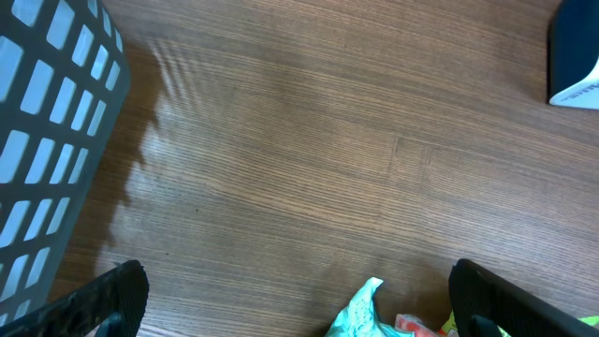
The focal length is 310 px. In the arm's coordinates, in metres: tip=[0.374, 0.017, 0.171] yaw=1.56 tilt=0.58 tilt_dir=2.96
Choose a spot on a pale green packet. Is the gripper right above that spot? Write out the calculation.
Pale green packet: at (357, 322)
Where the gripper would land: (276, 229)
Gap right in the image ≈ 0.067 m
Gap up in the image ≈ -0.073 m
Image right, in the arm's axes = (cos(yaw), sin(yaw)) = (cos(1.56), sin(1.56)) = (0.011, 1.000)
Image up, in the arm's axes = (-sin(yaw), cos(yaw)) = (-1.000, 0.011)
Move = gap right × image right + gap up × image up = 0.067 × (0.011, 1.000) + (-0.073) × (-1.000, 0.011) = (0.074, 0.066) m
Target = tip + move = (0.374, 0.017) + (0.074, 0.066) = (0.448, 0.083) m
Length of the move = √(0.074² + 0.066²) = 0.099 m
Lined up (within 0.02 m)? 0.099 ≥ 0.02, so no
